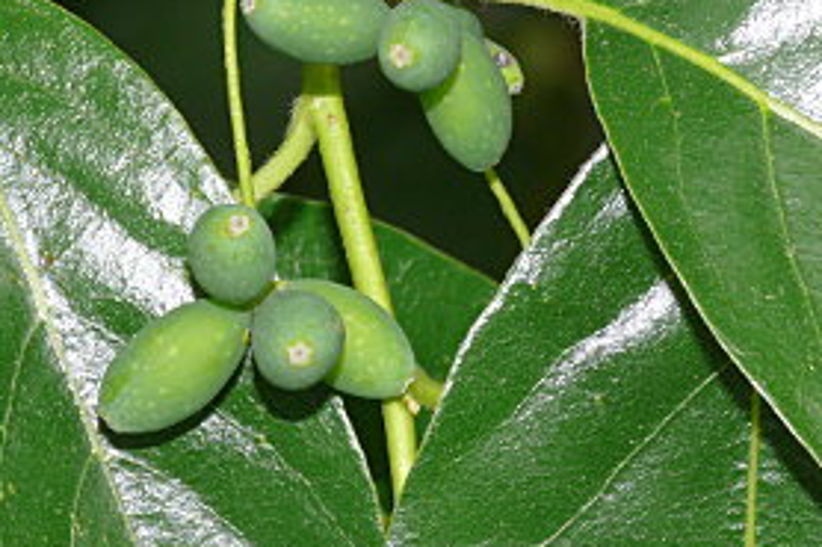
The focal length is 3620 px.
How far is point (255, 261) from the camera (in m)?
0.207
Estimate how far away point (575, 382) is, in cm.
21.4
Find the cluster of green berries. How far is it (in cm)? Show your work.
Location: (252, 326)
Opposite edges: (113, 359), (388, 314)
Size in pixels = √((388 - 113)² + (359 - 314)²) = 279 px
Physical size ≈ 1.6 cm
Distance from the camera = focal length × physical size / size in pixels = 3620 × 1.6 / 279 = 20.8 cm
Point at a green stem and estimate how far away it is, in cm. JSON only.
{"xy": [329, 75], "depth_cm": 21.6}
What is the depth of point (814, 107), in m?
0.211
